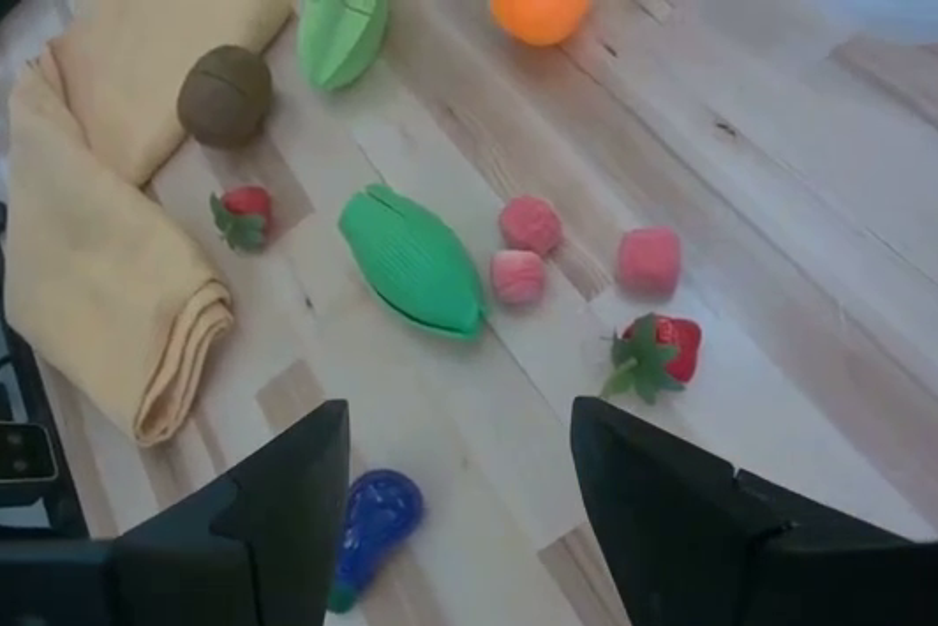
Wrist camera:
The strawberry at pixel (658, 344): which way does the yellow cloth at pixel (117, 293) have to move to get there, right or left?
Answer: Right
The yellow cloth at pixel (117, 293) is fixed. To meet it, should the strawberry at pixel (658, 344) go farther from the camera or closer to the camera? Reply with one of those two words.
Answer: Farther
